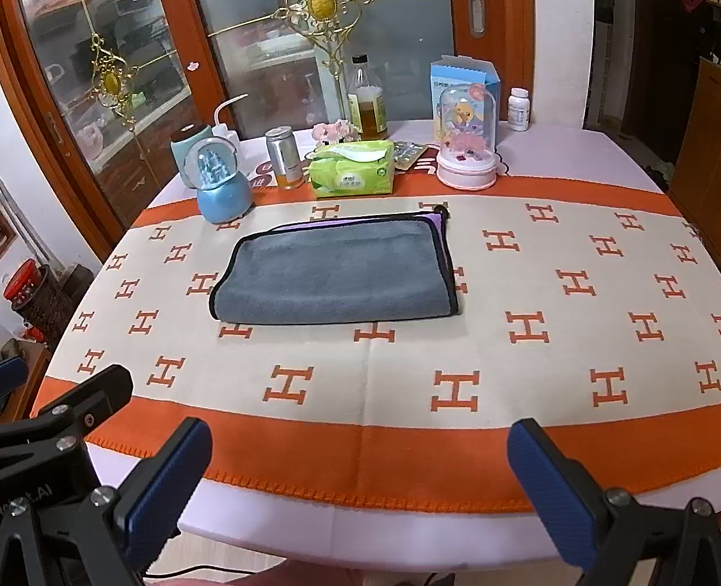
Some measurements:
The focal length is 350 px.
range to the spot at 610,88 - 2255 mm.
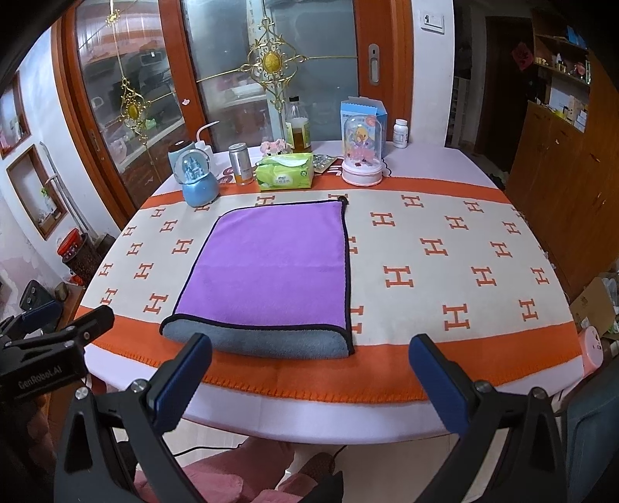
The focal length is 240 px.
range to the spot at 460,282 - 351 mm.
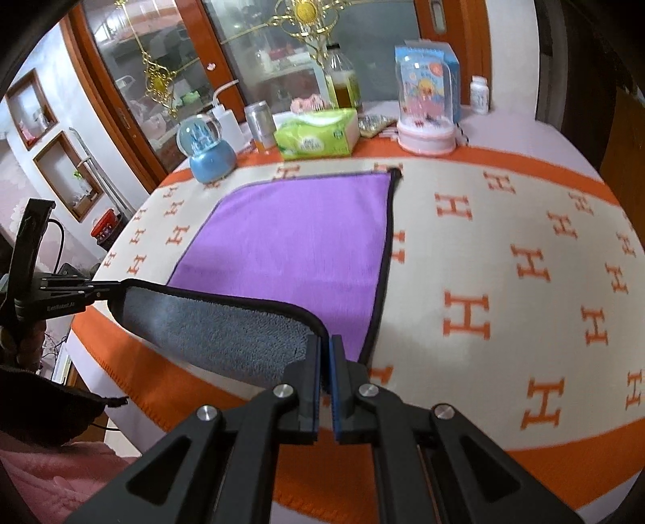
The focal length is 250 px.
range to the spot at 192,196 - 458 mm.
